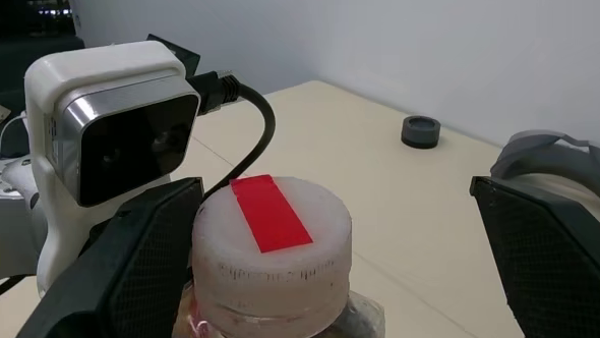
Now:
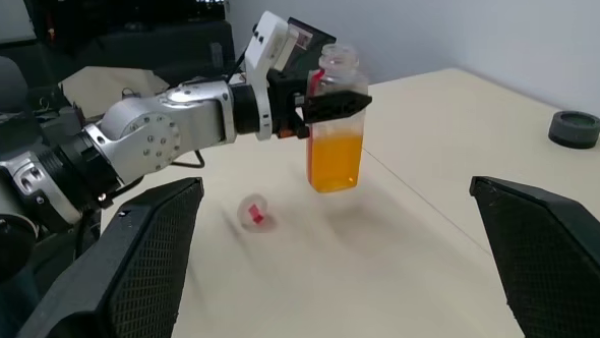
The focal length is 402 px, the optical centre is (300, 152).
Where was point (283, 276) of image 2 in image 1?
hidden
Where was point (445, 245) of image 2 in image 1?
hidden
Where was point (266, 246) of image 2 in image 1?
hidden
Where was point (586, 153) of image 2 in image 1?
[431, 152]
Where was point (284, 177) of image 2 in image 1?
hidden
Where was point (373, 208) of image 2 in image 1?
hidden
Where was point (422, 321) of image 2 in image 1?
hidden
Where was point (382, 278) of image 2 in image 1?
hidden
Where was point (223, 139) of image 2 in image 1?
moved
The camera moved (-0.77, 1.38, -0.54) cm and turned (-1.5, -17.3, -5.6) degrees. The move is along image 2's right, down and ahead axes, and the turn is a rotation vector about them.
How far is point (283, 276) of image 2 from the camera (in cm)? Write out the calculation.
Same point in image 1: hidden, so can't triangulate
Depth by eye: about 40.7 cm
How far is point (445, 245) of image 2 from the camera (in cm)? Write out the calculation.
Same point in image 1: hidden, so can't triangulate
Depth by eye: about 43.6 cm
